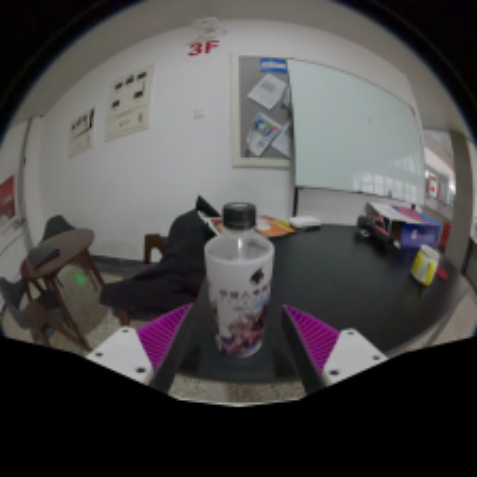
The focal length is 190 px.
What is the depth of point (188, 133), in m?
1.256
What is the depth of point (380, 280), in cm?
34.2
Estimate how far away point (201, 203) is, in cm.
87.1
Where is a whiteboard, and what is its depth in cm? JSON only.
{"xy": [352, 135], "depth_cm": 82.2}
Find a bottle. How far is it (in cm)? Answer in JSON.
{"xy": [239, 262], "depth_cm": 14.8}
